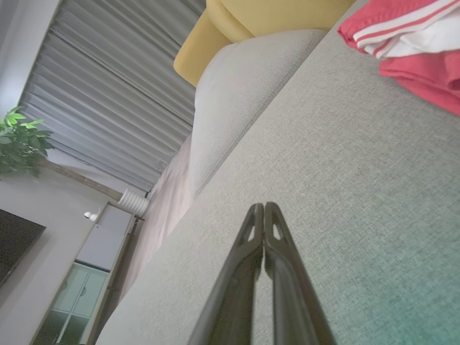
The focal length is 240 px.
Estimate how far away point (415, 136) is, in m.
0.148
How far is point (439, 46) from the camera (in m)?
0.117
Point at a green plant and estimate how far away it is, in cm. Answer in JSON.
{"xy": [10, 141], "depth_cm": 237.4}
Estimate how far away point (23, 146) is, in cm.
250.3
